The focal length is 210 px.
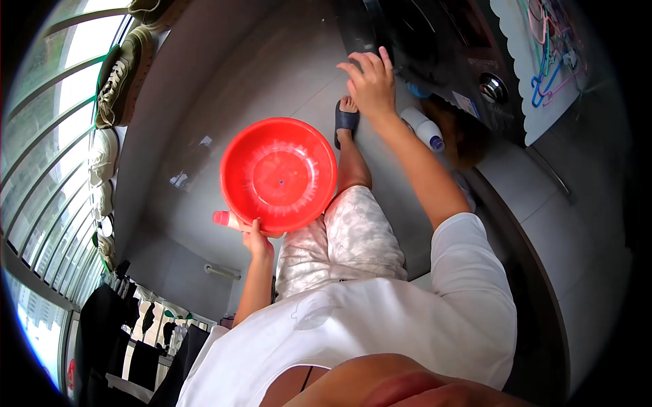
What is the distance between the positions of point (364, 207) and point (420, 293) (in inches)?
16.43

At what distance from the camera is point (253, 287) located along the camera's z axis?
472 millimetres

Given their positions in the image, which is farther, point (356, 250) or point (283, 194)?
point (283, 194)

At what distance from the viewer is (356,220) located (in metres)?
0.61

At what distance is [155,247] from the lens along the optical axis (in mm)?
1777

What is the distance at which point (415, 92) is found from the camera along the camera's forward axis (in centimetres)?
85.0

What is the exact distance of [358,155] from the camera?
2.949ft

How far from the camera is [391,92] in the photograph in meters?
0.36

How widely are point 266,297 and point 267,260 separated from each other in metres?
0.10

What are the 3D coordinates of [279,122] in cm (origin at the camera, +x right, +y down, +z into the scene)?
(-13.0, -25.4, 65.0)

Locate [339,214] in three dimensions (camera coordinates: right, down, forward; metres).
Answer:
(0.068, 0.048, 0.667)

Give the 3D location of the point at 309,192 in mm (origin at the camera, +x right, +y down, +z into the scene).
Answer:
(-30, -24, 721)

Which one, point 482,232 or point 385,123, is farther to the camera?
point 385,123

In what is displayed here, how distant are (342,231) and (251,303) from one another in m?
0.33

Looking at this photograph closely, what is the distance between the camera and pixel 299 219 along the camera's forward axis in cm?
69.3

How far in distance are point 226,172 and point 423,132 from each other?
82.8 centimetres

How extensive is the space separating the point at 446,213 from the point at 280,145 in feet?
1.92

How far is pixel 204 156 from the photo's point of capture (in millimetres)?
2185

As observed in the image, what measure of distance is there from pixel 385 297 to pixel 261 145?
2.046ft

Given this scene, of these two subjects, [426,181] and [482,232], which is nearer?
[482,232]

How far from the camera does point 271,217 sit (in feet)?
2.30

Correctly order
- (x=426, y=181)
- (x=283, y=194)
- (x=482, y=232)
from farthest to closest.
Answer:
(x=283, y=194)
(x=426, y=181)
(x=482, y=232)

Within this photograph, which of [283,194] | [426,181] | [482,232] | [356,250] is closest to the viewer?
[482,232]
